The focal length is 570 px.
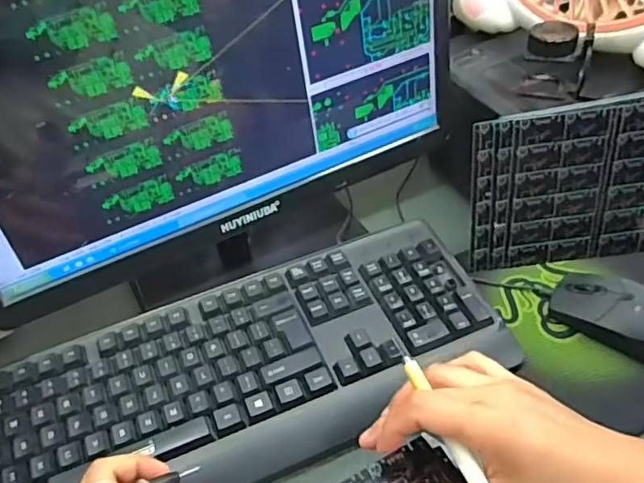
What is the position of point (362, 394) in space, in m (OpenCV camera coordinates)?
(0.030, 0.115, 0.429)

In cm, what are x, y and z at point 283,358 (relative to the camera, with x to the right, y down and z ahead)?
(-3.0, 9.1, 44.0)

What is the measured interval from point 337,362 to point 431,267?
127mm

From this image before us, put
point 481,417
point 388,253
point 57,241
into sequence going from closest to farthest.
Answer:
1. point 481,417
2. point 388,253
3. point 57,241

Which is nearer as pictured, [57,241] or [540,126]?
[540,126]

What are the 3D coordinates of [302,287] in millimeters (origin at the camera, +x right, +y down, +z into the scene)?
(-17, 39, 482)

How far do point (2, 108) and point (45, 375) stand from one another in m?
0.580

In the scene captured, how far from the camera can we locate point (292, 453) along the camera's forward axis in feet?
1.348

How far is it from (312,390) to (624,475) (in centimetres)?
20.5

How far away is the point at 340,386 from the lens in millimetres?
430

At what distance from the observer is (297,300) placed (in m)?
0.474

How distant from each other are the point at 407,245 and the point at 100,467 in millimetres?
310

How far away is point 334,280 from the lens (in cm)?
48.7

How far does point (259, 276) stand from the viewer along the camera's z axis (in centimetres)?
49.2

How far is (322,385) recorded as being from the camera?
0.427 m

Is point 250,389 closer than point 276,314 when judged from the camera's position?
Yes

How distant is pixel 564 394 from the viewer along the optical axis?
17.48 inches

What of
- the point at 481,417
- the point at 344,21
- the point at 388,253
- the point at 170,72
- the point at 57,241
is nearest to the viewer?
the point at 481,417

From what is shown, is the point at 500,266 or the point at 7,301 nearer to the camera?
the point at 7,301

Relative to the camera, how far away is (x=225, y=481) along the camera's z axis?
1.284ft

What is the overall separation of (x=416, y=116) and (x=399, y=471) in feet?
1.072

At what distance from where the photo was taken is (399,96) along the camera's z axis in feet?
1.720

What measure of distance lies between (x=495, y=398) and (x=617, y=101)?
0.997ft
